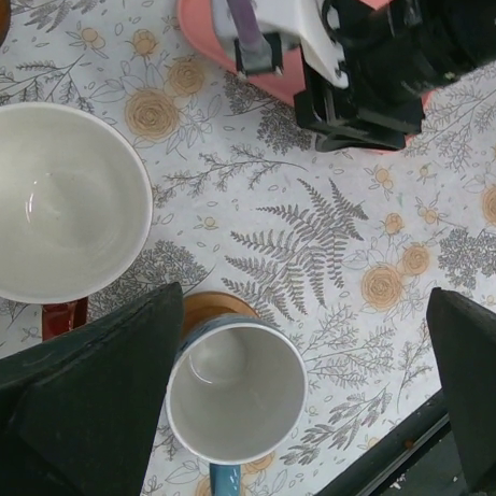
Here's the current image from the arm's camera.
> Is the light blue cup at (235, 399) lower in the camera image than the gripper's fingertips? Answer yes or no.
yes
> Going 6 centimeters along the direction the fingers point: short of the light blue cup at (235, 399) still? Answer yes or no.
no
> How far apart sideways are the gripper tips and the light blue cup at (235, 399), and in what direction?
left 5.3 centimeters
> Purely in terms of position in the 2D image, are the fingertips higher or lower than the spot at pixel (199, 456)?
higher
